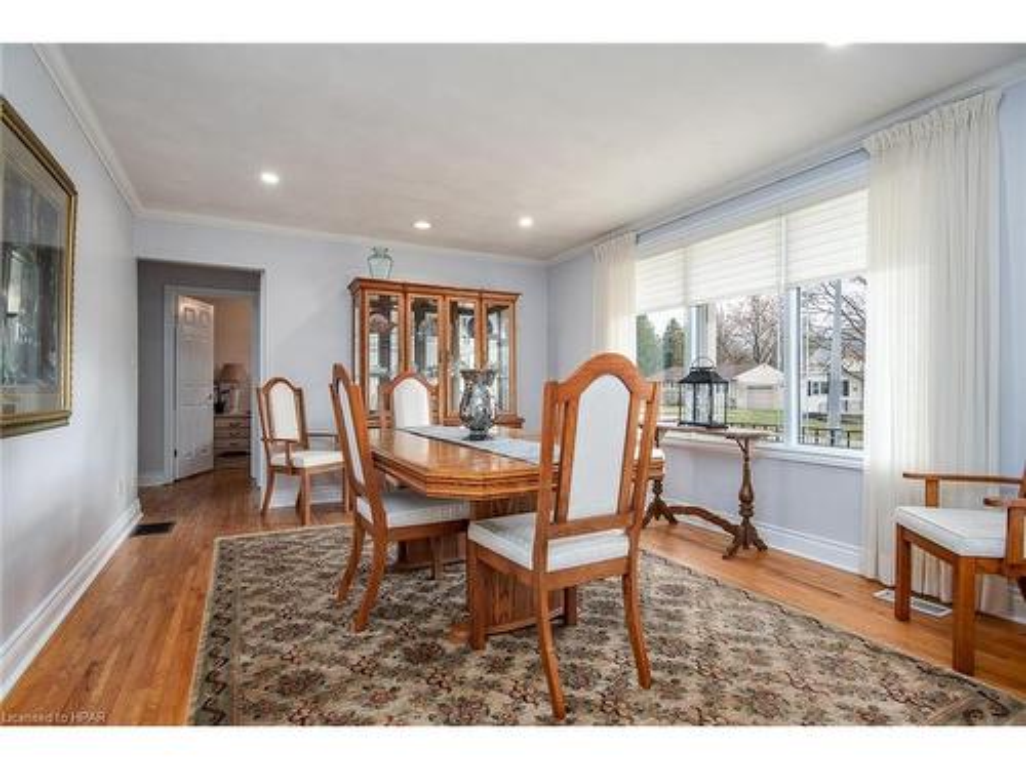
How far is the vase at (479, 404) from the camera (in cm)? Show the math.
Opposite edges: (475, 368), (475, 440)
Actual size: about 37.9 cm
Apparent size = 440 - 368 = 72 px
Focal length: about 540 px
Distance from the camera = focal length * actual size / apparent size = 540 * 37.9 / 72 = 284.2 cm
